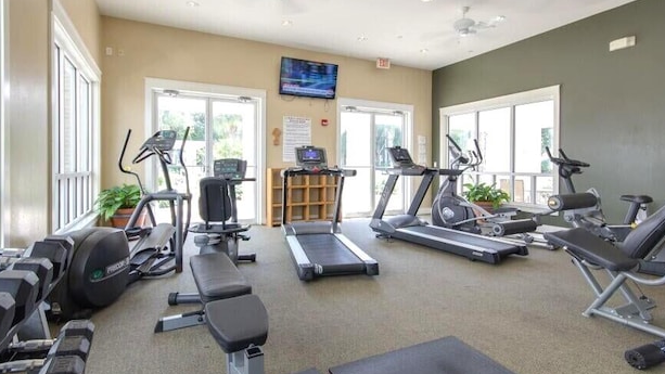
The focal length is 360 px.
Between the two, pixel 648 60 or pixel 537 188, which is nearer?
pixel 648 60

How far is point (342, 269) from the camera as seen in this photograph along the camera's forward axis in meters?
3.56

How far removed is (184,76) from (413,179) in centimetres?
517

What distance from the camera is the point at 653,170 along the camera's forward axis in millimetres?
4746

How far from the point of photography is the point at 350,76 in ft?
24.7

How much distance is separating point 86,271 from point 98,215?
3.01 m

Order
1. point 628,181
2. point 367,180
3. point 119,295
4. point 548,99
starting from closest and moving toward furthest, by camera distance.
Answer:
point 119,295
point 628,181
point 548,99
point 367,180

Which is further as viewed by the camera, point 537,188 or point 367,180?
point 367,180

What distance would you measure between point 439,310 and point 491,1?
4.33 metres

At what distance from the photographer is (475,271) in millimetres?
3872

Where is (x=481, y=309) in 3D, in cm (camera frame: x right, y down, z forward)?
(117, 96, 286)

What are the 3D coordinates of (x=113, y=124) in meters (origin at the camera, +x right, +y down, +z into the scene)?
(-3.45, -0.99, 5.71)

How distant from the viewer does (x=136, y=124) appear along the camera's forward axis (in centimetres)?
585

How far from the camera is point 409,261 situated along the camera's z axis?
14.0 ft

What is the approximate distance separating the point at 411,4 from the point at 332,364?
15.9 feet

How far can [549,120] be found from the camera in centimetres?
615

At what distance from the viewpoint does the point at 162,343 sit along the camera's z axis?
7.50 feet

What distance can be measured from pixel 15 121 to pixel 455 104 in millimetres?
7382

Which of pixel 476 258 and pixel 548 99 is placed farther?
pixel 548 99

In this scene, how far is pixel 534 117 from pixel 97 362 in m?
6.94

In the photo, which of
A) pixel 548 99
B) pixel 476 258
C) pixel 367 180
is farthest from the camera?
pixel 367 180

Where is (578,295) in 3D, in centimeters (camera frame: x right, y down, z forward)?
(214, 94, 316)

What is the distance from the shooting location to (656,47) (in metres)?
4.73
